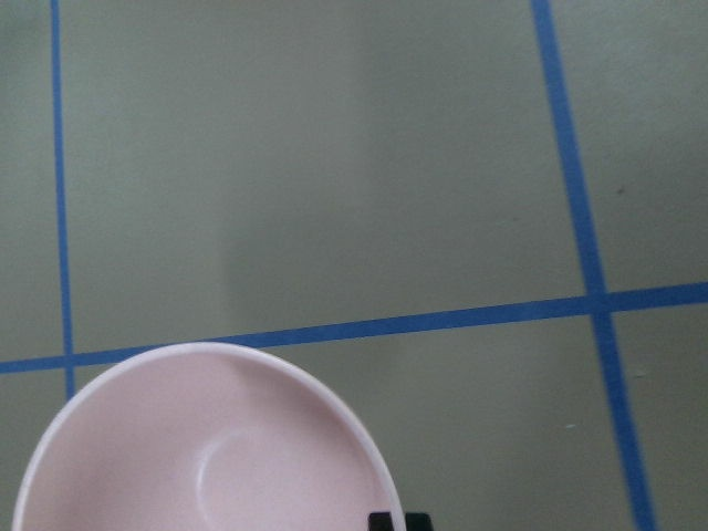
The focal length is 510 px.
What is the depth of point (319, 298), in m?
0.328
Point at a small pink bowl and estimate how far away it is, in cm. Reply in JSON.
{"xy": [197, 436], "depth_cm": 19.8}
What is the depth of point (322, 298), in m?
0.328
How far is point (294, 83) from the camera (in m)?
0.350
